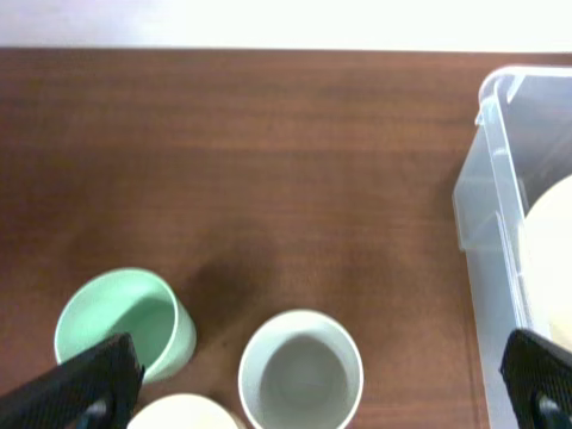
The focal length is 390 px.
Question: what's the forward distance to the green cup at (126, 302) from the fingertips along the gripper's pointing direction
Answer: Approximately 16.9 cm.

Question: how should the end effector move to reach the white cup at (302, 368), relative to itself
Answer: Left by 1.7 cm, down by 17.6 cm, forward by 15.4 cm.

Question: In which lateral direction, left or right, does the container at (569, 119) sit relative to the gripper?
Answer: Right.

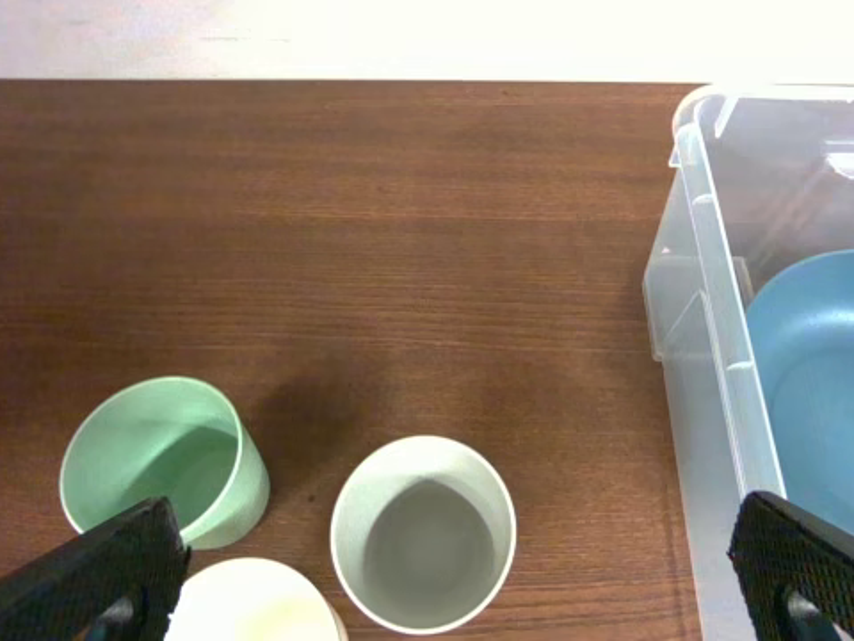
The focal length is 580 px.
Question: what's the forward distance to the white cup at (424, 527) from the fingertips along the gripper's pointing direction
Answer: Approximately 16.3 cm.

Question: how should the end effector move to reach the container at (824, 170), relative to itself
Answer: Right by 19.7 cm, up by 0.9 cm, forward by 24.5 cm.

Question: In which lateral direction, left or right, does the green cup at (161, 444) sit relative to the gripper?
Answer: Left.

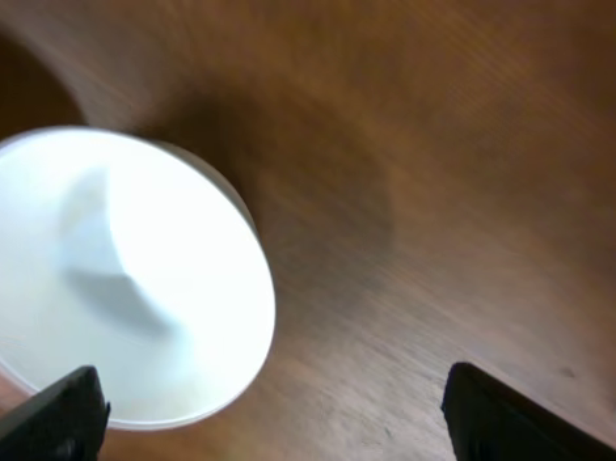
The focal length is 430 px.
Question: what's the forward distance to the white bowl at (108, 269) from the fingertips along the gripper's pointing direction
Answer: Approximately 10.7 cm.

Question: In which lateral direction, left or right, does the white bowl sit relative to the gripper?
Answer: Left.

